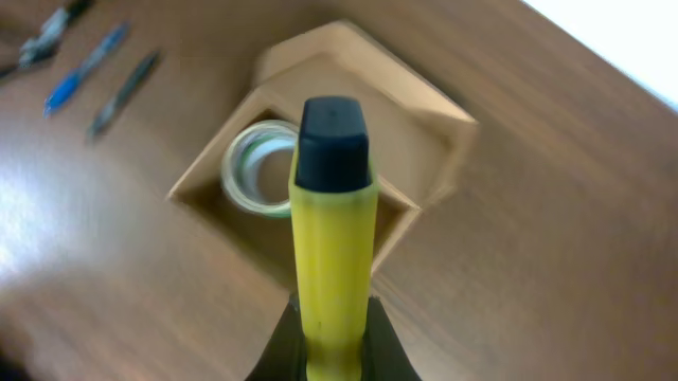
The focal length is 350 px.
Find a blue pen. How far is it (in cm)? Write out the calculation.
Position in the image: (69, 85)
Endpoints: (43, 113), (126, 24)
Size in pixels = √((126 − 43)² + (113 − 24)²) = 122 px
Physical size ≈ 15.5 cm
Depth = focal length × physical size ÷ size in pixels = 350 × 15.5 ÷ 122 = 44.5 cm
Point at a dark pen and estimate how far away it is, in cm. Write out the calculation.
Position in the image: (117, 104)
Endpoints: (88, 138), (157, 50)
Size in pixels = √((157 − 88)² + (138 − 50)²) = 112 px
Physical size ≈ 14.2 cm
Depth = focal length × physical size ÷ size in pixels = 350 × 14.2 ÷ 112 = 44.4 cm
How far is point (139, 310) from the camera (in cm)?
40.7
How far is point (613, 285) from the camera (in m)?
0.403
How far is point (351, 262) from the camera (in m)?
0.063
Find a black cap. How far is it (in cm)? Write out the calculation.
Position in the image: (333, 149)
Endpoints: (298, 144), (368, 144)
Size in pixels = 368 − 298 = 70 px
Physical size ≈ 1.2 cm
Depth = focal length × physical size ÷ size in pixels = 350 × 1.2 ÷ 70 = 6.0 cm
